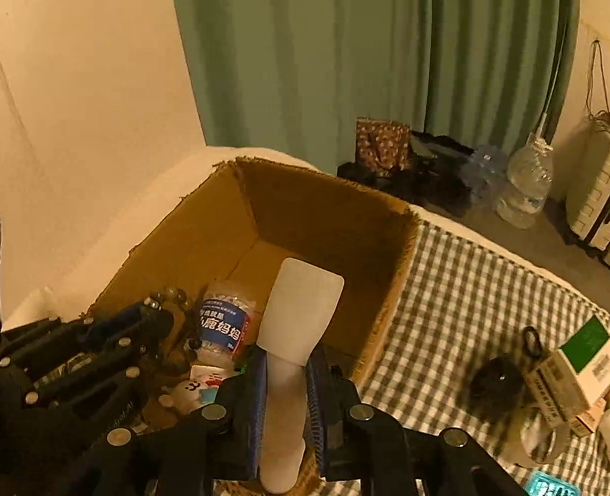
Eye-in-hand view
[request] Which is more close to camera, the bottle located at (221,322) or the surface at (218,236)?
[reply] bottle located at (221,322)
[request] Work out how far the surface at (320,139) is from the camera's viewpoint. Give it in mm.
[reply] 1084
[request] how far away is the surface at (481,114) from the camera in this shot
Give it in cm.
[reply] 155.9
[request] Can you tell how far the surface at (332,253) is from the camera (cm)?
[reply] 38.3
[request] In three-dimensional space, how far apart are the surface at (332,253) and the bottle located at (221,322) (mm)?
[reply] 159
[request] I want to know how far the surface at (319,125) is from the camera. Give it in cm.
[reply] 104.5
